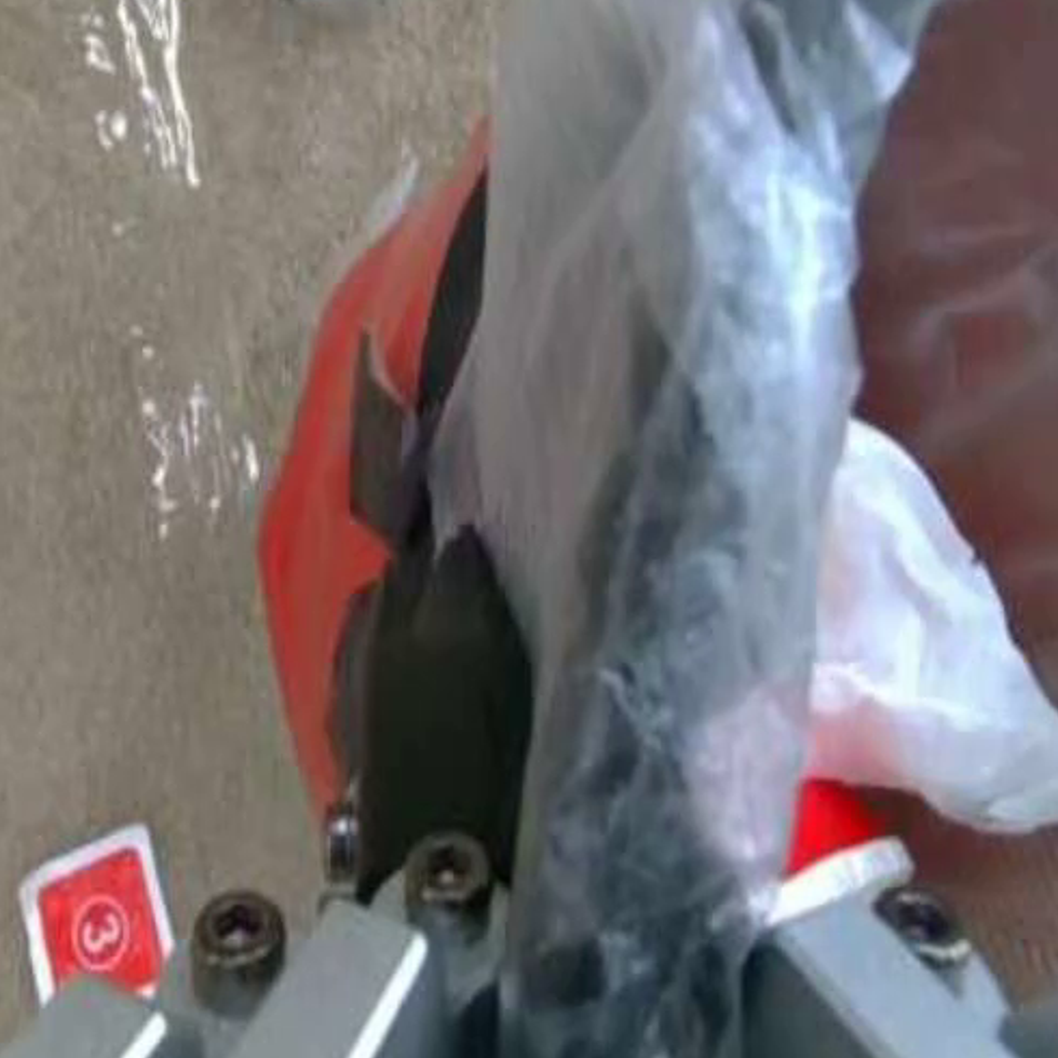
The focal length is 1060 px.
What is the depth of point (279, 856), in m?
0.418
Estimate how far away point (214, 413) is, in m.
0.431
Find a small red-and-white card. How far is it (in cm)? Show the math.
Pixel: (96, 916)
Endpoints: (27, 933), (164, 905)
Size in pixels = √((164 − 27)² + (933 − 905)²) = 140 px
True size ≈ 5.0 cm
Depth = focal length × true size ÷ size in pixels = 1060 × 5.0 ÷ 140 = 37.9 cm
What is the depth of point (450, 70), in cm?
48.0
